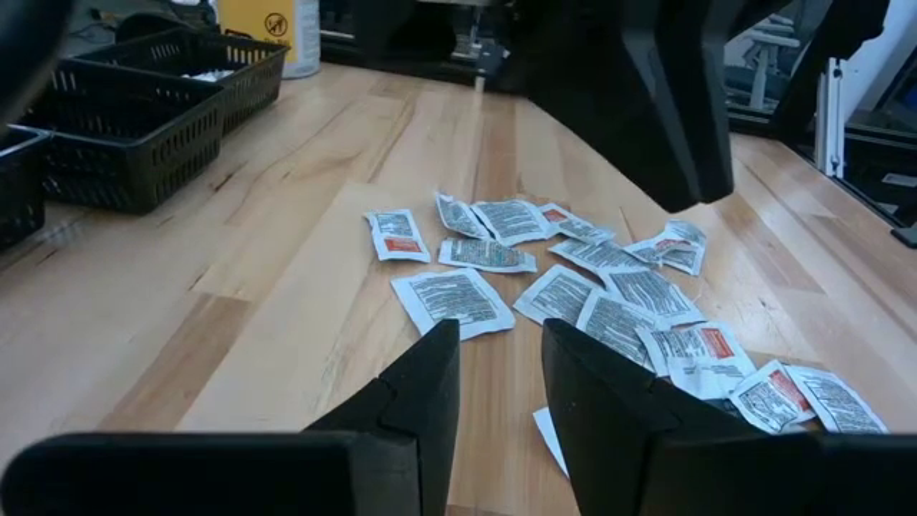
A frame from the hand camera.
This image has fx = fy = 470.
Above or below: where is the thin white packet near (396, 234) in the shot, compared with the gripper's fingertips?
above
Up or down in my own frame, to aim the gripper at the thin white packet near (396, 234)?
down
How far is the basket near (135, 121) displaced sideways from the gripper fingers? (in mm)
255 millimetres to the left
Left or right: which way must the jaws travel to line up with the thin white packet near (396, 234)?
left
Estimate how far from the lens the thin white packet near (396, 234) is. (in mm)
300 millimetres
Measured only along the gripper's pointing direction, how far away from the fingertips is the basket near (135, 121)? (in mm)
261 millimetres
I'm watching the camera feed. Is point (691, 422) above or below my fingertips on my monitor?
below
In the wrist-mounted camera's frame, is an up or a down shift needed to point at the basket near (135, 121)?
up
